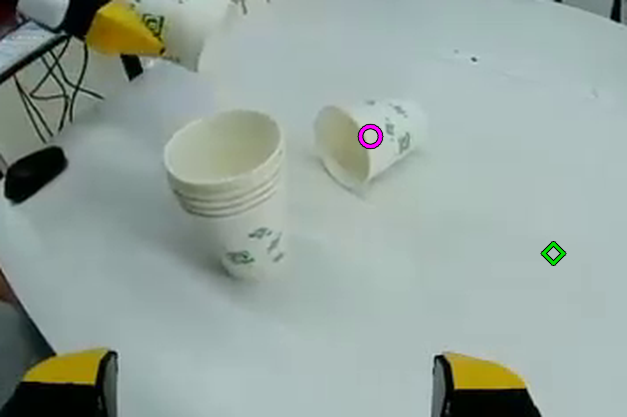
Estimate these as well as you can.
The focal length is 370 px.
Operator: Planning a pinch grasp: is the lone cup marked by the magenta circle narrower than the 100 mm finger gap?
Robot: yes
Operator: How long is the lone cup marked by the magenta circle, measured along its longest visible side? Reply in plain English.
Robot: It's about 103 mm long.
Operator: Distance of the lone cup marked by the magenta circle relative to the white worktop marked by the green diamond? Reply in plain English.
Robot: Straight line: 184 mm.
